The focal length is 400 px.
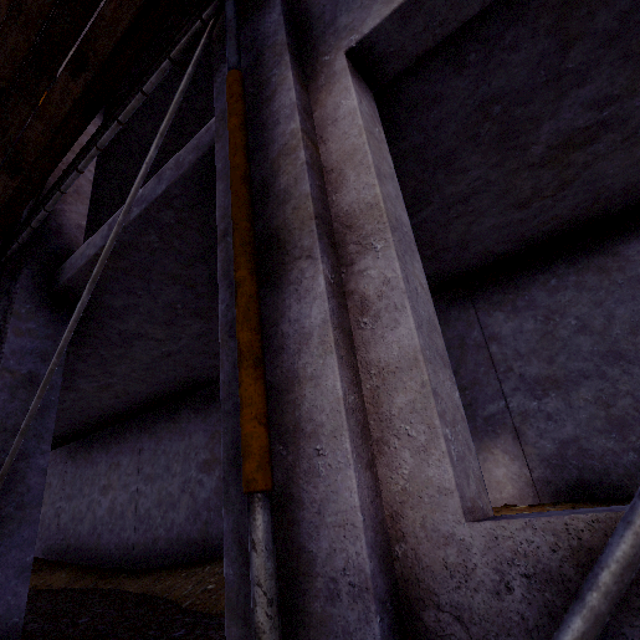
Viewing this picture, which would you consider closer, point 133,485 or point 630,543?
point 630,543

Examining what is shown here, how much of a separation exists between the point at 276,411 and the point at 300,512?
35 centimetres

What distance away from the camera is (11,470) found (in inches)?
143

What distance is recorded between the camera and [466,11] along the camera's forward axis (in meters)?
2.03

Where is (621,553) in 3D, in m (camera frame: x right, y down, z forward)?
(0.53, 0.41, 0.74)

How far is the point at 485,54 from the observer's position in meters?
2.74

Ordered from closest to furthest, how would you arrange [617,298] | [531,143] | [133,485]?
[531,143]
[617,298]
[133,485]

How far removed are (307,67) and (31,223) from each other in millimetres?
3373

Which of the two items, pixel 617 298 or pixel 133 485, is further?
pixel 133 485

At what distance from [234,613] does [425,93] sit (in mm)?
3242

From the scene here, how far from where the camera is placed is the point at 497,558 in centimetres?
108

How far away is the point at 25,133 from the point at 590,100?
454 cm

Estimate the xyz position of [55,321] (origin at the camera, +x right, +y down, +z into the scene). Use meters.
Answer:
(-3.13, 0.02, 4.47)

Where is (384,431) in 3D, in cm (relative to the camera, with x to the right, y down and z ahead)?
(22, 38, 137)

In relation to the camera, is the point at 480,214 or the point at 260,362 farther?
the point at 480,214

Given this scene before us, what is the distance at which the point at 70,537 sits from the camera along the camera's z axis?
32.6 ft

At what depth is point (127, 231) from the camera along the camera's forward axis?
372 centimetres

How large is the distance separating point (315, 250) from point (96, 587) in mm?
9205

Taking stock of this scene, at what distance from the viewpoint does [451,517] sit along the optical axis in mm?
1175

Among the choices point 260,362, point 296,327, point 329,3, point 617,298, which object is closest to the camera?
point 260,362

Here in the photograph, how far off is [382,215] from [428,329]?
50 cm

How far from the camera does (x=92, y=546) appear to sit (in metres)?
9.19

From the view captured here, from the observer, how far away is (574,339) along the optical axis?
4.68m
